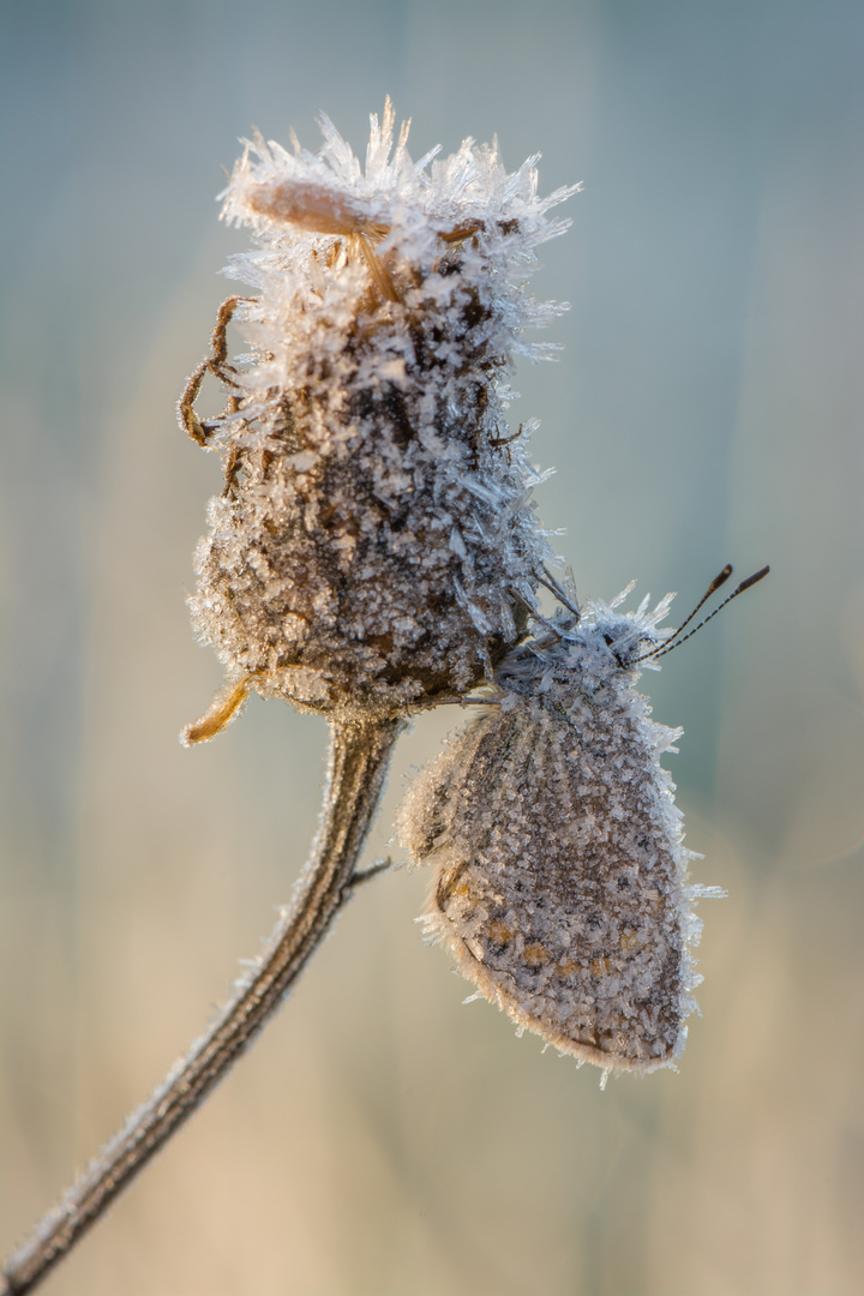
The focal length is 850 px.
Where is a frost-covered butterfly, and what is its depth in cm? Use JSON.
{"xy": [570, 840], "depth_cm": 2.9}
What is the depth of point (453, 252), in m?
0.024
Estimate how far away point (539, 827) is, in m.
0.029
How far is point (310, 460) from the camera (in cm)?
2.4
